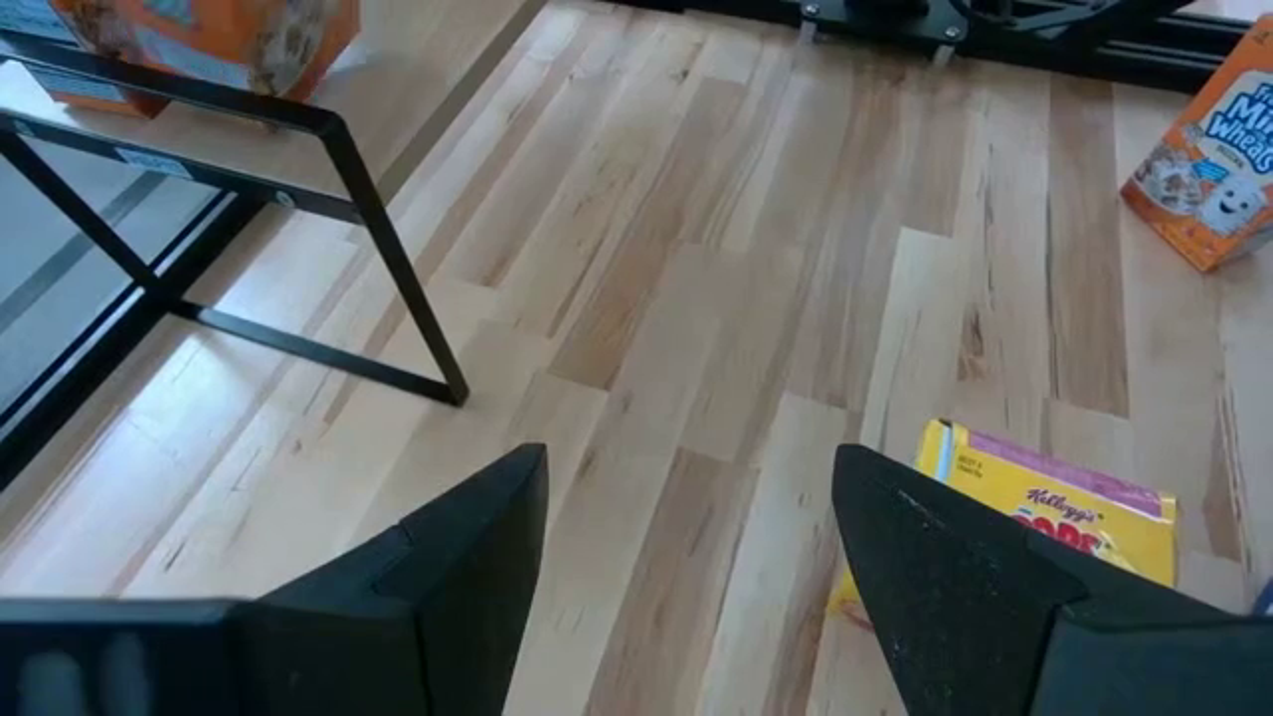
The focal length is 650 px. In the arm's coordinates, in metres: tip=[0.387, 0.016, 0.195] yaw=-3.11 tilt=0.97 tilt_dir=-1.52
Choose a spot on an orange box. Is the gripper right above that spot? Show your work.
Orange box: pixel (1200, 187)
Where the gripper would land: (679, 683)
Offset right in the picture ~ 0.311 m
Offset up in the picture ~ 0.254 m
Picture right, in the arm's axes = (cos(yaw), sin(yaw)) = (cos(-3.11), sin(-3.11)) = (-1.000, -0.032)
Picture up, in the arm's axes = (-sin(yaw), cos(yaw)) = (0.032, -1.000)
Move = offset right * picture right + offset up * picture up = 0.311 * (-1.000, -0.032) + 0.254 * (0.032, -1.000) = (-0.303, -0.264) m
New position = tip + move = (0.387, 0.016) + (-0.303, -0.264) = (0.084, -0.248) m
Distance to move = sqrt((-0.303)**2 + (-0.264)**2) = 0.402 m
Lined up (within 0.02 m)? 0.402 >= 0.02, so no
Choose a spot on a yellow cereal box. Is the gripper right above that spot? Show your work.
Yellow cereal box: pixel (1110, 518)
Where the gripper would land: (679, 683)
Offset right in the picture ~ 0.121 m
Offset up in the picture ~ 0.022 m
Picture right, in the arm's axes = (cos(yaw), sin(yaw)) = (cos(-3.11), sin(-3.11)) = (-1.000, -0.032)
Picture up, in the arm's axes = (-sin(yaw), cos(yaw)) = (0.032, -1.000)
Move = offset right * picture right + offset up * picture up = 0.121 * (-1.000, -0.032) + 0.022 * (0.032, -1.000) = (-0.120, -0.026) m
New position = tip + move = (0.387, 0.016) + (-0.120, -0.026) = (0.267, -0.010) m
Distance to move = sqrt((-0.120)**2 + (-0.026)**2) = 0.123 m
Lined up (within 0.02 m)? 0.123 >= 0.02, so no
